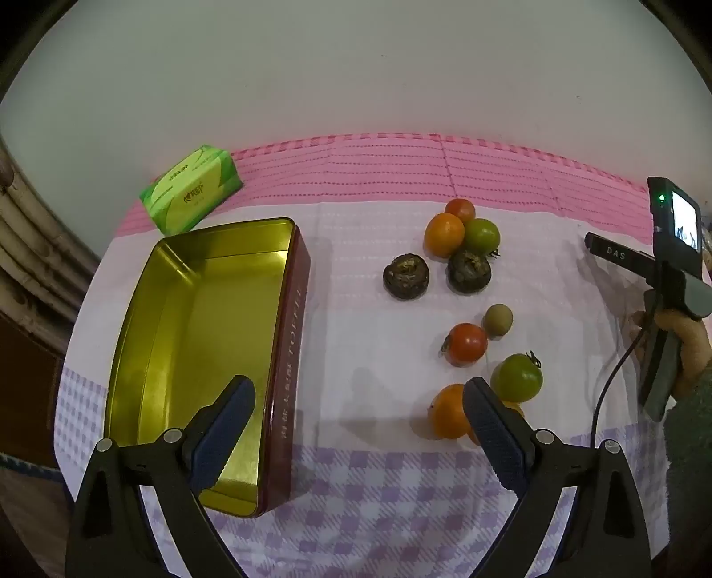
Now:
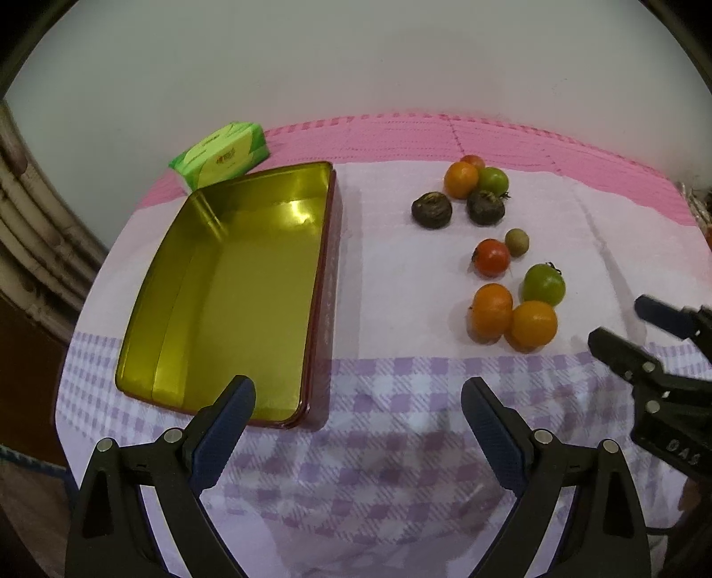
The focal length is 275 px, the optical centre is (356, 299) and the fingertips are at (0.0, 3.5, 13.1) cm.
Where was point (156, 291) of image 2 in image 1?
[133, 342]
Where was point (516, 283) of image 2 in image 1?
[491, 369]
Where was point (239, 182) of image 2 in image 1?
[203, 233]
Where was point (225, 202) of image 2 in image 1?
[192, 250]
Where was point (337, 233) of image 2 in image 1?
[301, 306]
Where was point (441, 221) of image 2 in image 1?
[415, 292]
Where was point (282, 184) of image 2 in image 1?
[245, 238]
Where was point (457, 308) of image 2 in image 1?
[421, 400]
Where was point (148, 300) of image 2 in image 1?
[126, 350]
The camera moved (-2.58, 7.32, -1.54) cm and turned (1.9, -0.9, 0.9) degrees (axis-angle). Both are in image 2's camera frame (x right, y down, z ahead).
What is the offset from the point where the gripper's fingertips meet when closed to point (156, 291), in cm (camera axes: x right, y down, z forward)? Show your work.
In image 1: (133, 342)
Lens distortion: too large to triangulate
Depth ≈ 21.4 cm
Right of the camera ≈ -19.4 cm
Down from the camera ≈ -0.8 cm
Offset = (right, down, depth) - fingertips = (-19.4, -0.8, 21.4) - (0.0, 3.5, 13.1) = (-19.4, -4.3, 8.3) cm
Would the fingertips close on that exact spot? no
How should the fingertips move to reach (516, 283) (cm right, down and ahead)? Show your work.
In image 1: (491, 369)
Lens distortion: too large to triangulate
Depth ≈ 20.5 cm
Right of the camera ≈ 13.6 cm
Down from the camera ≈ -1.3 cm
Offset = (right, down, depth) - fingertips = (13.6, -1.3, 20.5) - (0.0, 3.5, 13.1) = (13.6, -4.8, 7.4) cm
Would the fingertips close on that exact spot? no
